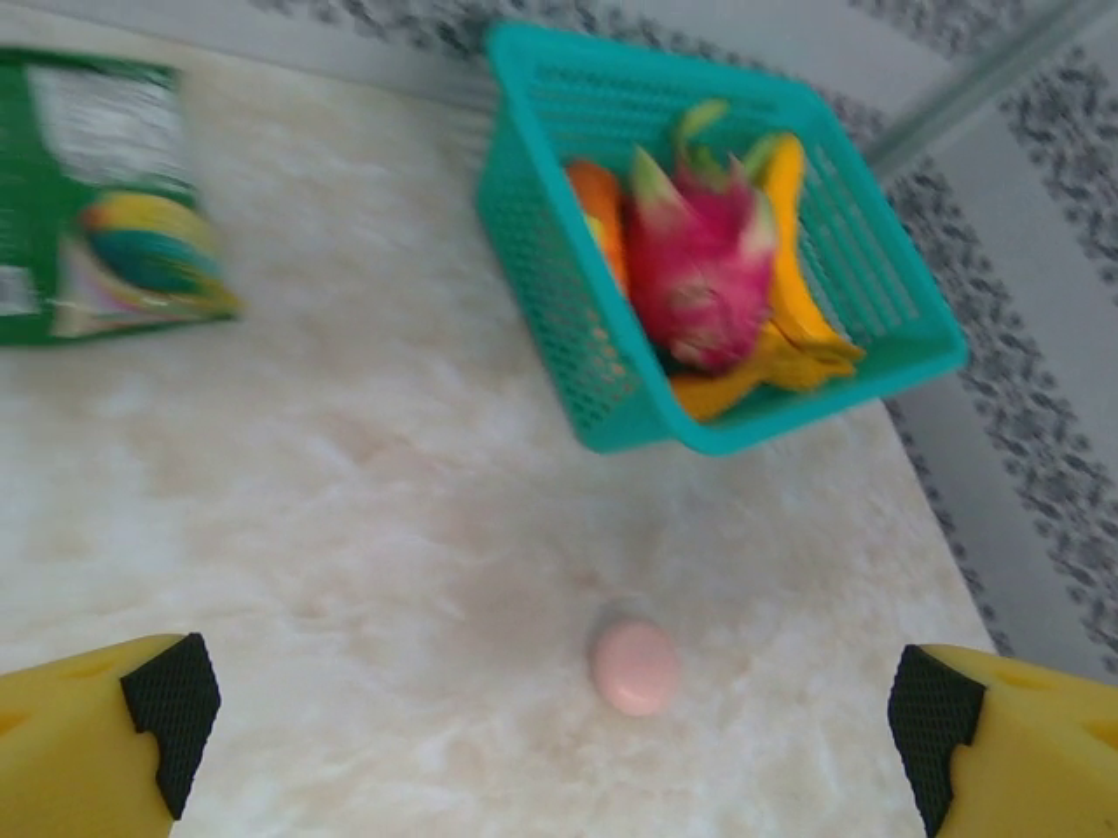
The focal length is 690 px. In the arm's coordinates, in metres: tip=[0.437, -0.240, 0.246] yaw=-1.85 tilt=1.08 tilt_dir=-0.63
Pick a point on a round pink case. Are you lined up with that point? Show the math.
Round pink case: pixel (633, 666)
Spot straight below the gripper: (231, 765)
Error right in the picture: about 0.180 m
Error up in the picture: about 0.052 m
Picture right, in the arm's axes = (cos(yaw), sin(yaw)) = (cos(-1.85), sin(-1.85)) = (-0.276, -0.961)
Picture up, in the arm's axes = (-sin(yaw), cos(yaw)) = (0.961, -0.276)
Move = error right * picture right + error up * picture up = 0.180 * (-0.276, -0.961) + 0.052 * (0.961, -0.276) = (0.000, -0.187) m
New position = tip + move = (0.437, -0.240) + (0.000, -0.187) = (0.437, -0.427) m
Length of the move = sqrt(0.000^2 + (-0.187)^2) = 0.187 m
Lined up (within 0.02 m)? 0.187 >= 0.02, so no
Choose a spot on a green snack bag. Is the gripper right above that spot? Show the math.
Green snack bag: pixel (105, 210)
Spot straight below the gripper: (231, 765)
Error right in the picture: about -0.105 m
Error up in the picture: about 0.209 m
Picture right, in the arm's axes = (cos(yaw), sin(yaw)) = (cos(-1.85), sin(-1.85)) = (-0.276, -0.961)
Picture up, in the arm's axes = (-sin(yaw), cos(yaw)) = (0.961, -0.276)
Move = error right * picture right + error up * picture up = -0.105 * (-0.276, -0.961) + 0.209 * (0.961, -0.276) = (0.230, 0.043) m
New position = tip + move = (0.437, -0.240) + (0.230, 0.043) = (0.667, -0.197) m
Length of the move = sqrt(0.230^2 + 0.043^2) = 0.234 m
Lined up (within 0.02 m)? 0.234 >= 0.02, so no
